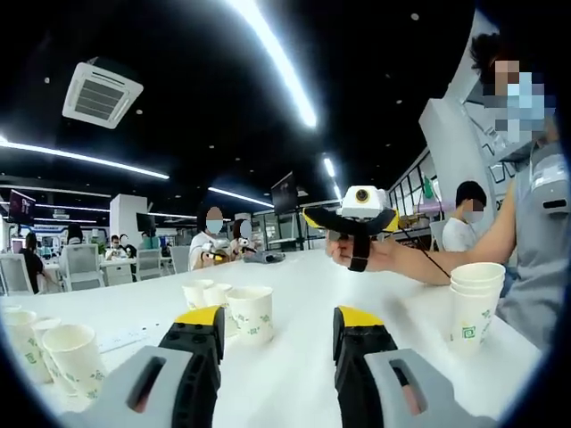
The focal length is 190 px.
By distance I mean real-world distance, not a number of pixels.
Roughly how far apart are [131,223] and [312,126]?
539.7 centimetres

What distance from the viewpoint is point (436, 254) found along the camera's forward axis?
0.998 feet

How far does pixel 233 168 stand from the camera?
13.361 ft

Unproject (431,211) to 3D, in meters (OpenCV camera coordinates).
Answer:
(2.081, -0.160, 2.081)

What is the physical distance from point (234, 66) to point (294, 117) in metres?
1.362

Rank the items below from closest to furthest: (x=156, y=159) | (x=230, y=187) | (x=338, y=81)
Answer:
(x=338, y=81), (x=156, y=159), (x=230, y=187)

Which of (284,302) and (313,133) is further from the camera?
(313,133)

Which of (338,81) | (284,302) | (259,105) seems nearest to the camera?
(284,302)

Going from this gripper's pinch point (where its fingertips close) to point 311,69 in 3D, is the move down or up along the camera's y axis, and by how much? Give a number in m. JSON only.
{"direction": "up", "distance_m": 1.878}

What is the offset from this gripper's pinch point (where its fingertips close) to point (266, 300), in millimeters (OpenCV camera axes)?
(-23, 57, 119)

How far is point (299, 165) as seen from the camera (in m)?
4.441

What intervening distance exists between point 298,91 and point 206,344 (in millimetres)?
2473

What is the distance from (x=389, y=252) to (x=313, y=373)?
9.83 inches

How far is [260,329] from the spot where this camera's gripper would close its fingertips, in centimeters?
15.0

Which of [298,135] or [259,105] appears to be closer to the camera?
[259,105]

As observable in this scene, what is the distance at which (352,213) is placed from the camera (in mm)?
324

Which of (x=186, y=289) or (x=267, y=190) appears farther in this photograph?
(x=267, y=190)

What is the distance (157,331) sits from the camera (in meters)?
0.247

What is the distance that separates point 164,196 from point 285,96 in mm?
4755

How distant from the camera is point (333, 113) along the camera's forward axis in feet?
8.491

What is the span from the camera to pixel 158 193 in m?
4.666

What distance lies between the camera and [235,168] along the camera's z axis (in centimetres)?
416.0

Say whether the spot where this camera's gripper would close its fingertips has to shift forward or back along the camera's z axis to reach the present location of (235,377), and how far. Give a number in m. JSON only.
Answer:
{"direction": "forward", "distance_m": 0.031}

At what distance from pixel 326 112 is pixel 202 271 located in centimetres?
281.0

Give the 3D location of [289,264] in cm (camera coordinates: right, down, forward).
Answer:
(2.5, 23.3, 104.4)

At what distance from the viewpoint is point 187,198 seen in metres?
5.378

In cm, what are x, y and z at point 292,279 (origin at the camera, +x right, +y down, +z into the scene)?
(2.6, 20.7, 67.0)
